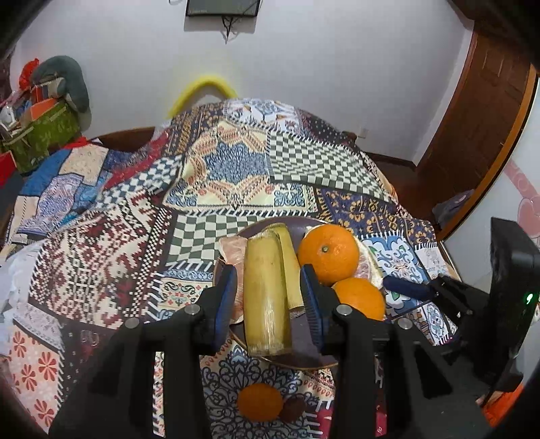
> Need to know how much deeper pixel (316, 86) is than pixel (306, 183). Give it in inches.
about 32.9 in
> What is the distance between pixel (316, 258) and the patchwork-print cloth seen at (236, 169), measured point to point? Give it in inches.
about 9.4 in
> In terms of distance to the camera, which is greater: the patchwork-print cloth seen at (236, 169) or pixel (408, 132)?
pixel (408, 132)
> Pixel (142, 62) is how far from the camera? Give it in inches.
about 31.3 in
